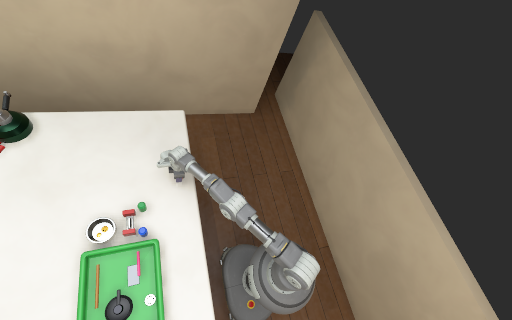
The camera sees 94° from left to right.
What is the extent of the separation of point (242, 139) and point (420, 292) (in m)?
1.77

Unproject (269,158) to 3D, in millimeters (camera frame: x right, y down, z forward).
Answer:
(134, -15, 2398)

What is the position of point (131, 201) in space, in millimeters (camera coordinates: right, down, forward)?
(-605, 202, 1176)

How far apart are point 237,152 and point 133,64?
1105 millimetres

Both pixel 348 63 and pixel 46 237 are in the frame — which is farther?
pixel 348 63

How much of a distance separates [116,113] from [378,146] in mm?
1593

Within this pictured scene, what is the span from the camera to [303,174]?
2.41 m

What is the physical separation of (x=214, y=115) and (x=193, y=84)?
461 mm

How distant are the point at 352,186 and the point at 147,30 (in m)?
1.76

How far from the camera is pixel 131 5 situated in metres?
1.42

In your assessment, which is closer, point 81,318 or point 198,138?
point 81,318

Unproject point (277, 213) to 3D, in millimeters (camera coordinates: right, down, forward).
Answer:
(190, 473, 2138)

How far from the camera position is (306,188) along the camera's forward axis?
7.696ft

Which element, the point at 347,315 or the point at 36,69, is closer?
the point at 36,69

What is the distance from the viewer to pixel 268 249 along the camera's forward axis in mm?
937

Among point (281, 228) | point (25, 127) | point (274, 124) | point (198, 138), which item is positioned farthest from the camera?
point (274, 124)

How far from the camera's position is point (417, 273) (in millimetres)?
1366

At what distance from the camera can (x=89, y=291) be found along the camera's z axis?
961 mm

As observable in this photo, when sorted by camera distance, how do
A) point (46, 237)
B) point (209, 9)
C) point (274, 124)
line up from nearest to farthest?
point (46, 237), point (209, 9), point (274, 124)

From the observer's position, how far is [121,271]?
1.02 metres

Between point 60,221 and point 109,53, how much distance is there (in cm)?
115.7

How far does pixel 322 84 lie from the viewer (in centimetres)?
200.9

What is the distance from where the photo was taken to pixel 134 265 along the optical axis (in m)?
1.04
